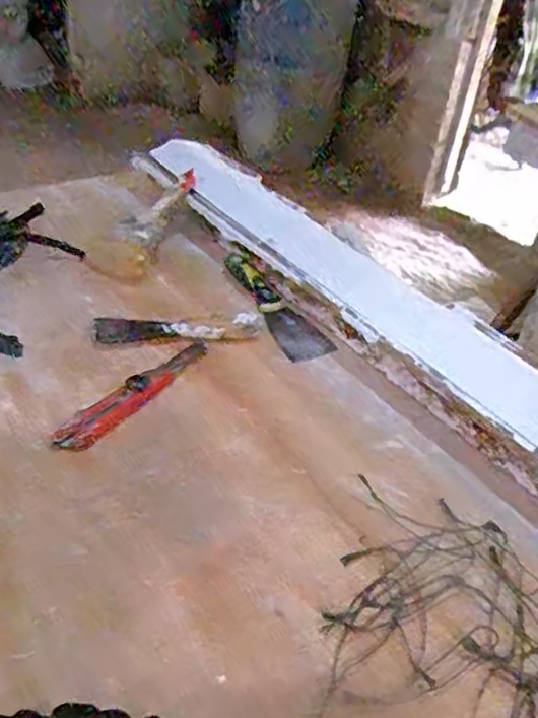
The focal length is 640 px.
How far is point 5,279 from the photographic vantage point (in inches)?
27.67

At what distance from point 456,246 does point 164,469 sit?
2.430 meters

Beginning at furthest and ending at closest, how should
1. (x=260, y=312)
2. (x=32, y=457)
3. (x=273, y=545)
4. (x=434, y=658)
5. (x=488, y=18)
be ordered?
(x=488, y=18)
(x=260, y=312)
(x=32, y=457)
(x=273, y=545)
(x=434, y=658)

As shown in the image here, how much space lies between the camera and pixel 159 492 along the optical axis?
0.519 metres

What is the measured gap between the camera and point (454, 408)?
0.593 metres

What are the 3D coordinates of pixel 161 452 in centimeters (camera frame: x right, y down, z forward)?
(-9.3, 8.2, 54.8)

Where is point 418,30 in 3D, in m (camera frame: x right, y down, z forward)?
(0.573, -1.243, 2.643)

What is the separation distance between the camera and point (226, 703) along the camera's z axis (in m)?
0.386

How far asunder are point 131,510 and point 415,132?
2.549m

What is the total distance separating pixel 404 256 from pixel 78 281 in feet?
6.963

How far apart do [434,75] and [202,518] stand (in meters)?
2.533

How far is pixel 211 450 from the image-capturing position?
0.557 m

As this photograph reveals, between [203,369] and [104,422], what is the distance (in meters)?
0.120

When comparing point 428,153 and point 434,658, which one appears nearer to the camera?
point 434,658

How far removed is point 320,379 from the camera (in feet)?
2.185

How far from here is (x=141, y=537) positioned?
0.485 m

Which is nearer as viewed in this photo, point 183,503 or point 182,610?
point 182,610

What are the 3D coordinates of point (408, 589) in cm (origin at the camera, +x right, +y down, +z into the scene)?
(10.5, 17.5, 47.0)

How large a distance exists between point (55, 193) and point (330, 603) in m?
0.726

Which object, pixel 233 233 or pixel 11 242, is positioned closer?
pixel 11 242

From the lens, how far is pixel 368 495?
1.767 ft

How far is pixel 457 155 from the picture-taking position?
8.969 feet

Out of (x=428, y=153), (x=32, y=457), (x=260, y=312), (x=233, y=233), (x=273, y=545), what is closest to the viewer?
(x=273, y=545)
